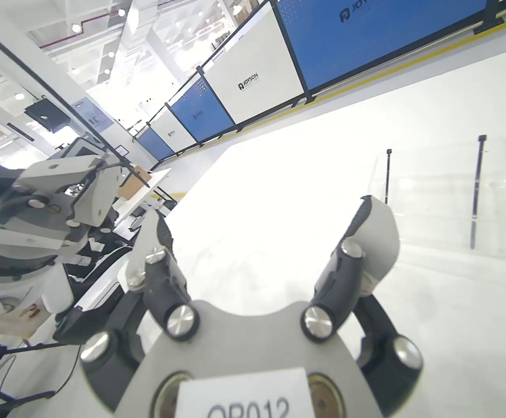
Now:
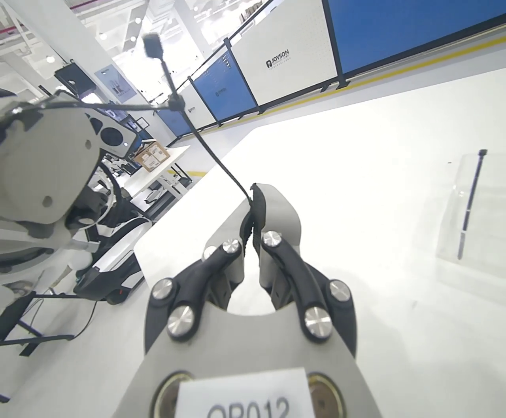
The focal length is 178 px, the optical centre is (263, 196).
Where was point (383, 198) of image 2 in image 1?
[332, 193]
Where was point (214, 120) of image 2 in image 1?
[194, 141]
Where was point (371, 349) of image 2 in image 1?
hidden
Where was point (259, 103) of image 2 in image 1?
[236, 121]
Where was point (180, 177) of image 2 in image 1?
[164, 200]
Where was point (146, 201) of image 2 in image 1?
[130, 229]
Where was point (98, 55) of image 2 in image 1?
[71, 89]
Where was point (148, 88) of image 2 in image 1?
[125, 116]
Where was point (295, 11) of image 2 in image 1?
[259, 39]
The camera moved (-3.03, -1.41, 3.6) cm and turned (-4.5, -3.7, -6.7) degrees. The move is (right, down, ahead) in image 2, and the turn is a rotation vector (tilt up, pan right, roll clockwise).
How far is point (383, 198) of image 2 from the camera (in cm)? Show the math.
Same point in image 1: (332, 193)
Lens distortion: small
Without the rotation = (332, 193) rotated by (4.5, 3.7, 6.7) degrees = (346, 188)
Shift in x = 346 - 383 = -37 px
Pixels from centre = 346 - 263 = 83 px
Depth = (focal length * move right - pixels from centre * move ahead) / shift = (178 * (-3.03) - 83 * 3.6) / (-37) = (-539.34 - 298.8) / (-37) = -838.14 / (-37) = 22.7 cm
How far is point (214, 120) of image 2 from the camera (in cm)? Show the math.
Same point in image 1: (194, 141)
Lens distortion: small
Without the rotation = (194, 141) rotated by (4.5, 3.7, 6.7) degrees = (213, 120)
Shift in x = 213 - 214 = -1 px, too small to triangulate
Estimated depth ~ 383.1 cm
